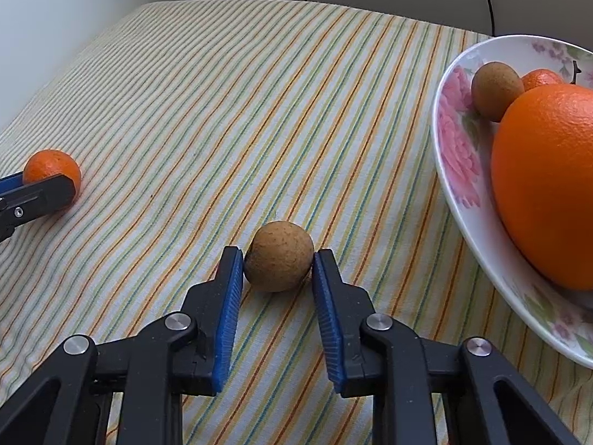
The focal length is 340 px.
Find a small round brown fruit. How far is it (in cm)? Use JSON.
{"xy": [278, 253], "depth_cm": 11.3}
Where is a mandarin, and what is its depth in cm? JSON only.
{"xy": [51, 167], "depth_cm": 16.3}
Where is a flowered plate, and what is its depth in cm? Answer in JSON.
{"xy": [451, 134], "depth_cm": 11.8}
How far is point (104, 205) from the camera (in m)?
0.171
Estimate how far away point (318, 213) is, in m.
0.144
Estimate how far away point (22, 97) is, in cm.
28.7
